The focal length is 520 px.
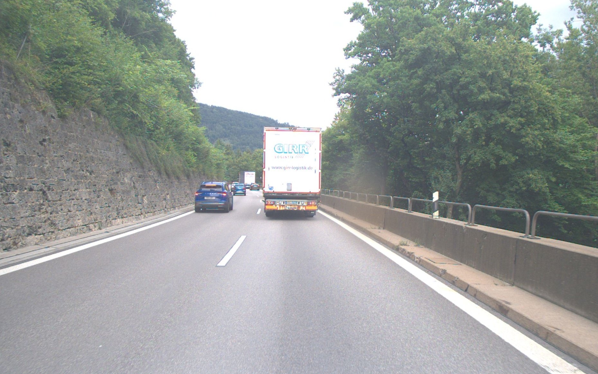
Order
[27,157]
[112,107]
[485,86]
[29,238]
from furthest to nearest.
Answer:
[485,86]
[112,107]
[27,157]
[29,238]

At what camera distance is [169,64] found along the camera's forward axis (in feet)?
73.2

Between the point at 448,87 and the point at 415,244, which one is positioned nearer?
the point at 415,244

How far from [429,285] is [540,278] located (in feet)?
5.48

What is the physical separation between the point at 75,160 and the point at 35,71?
8.87 ft

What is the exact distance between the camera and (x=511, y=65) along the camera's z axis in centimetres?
2395

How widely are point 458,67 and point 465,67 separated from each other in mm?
489

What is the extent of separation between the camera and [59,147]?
1482cm

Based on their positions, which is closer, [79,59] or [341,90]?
[79,59]

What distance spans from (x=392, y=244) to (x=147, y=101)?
15483 mm

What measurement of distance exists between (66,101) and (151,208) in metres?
8.27

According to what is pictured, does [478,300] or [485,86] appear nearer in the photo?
[478,300]

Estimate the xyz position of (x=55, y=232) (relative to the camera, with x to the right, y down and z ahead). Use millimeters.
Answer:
(-6208, 1101, 13254)

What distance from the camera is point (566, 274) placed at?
6.45 meters

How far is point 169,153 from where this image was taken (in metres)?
29.7

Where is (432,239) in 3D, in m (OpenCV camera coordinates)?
(3.19, 1.19, 12.32)

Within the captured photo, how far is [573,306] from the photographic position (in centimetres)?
624

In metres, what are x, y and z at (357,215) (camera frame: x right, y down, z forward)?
(2.72, 1.28, 24.03)

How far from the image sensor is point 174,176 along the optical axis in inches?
1193

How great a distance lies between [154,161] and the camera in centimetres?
2583

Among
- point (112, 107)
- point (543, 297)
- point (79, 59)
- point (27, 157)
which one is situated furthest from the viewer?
point (112, 107)

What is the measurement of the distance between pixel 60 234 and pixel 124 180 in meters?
6.71

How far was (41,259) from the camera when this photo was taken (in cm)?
1048
